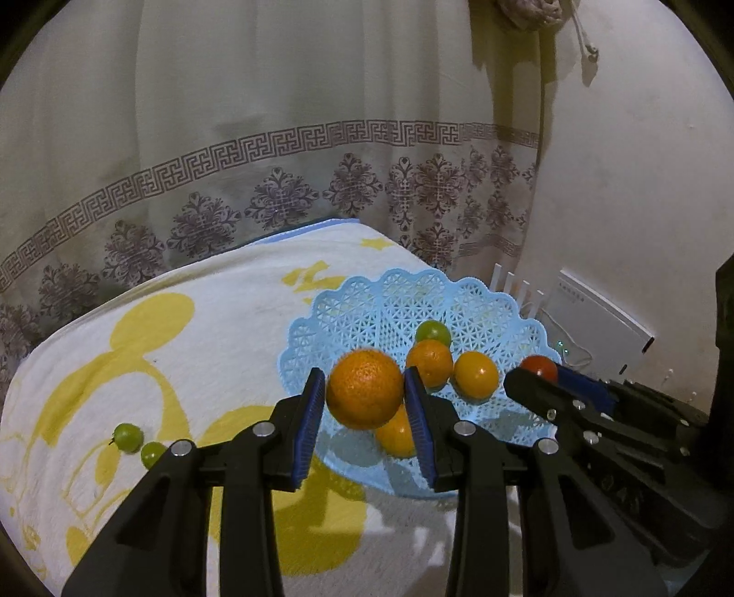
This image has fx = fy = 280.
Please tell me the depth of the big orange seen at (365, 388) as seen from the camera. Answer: ~10.6 cm
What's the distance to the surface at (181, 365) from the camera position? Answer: ~25.7 cm
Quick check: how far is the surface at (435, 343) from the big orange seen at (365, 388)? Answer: ~12.9 cm
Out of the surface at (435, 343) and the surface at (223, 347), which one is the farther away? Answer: the surface at (223, 347)
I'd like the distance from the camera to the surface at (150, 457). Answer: ~15.6 cm
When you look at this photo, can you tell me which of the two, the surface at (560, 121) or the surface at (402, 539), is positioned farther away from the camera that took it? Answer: the surface at (560, 121)
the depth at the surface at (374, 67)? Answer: ~39.6 cm
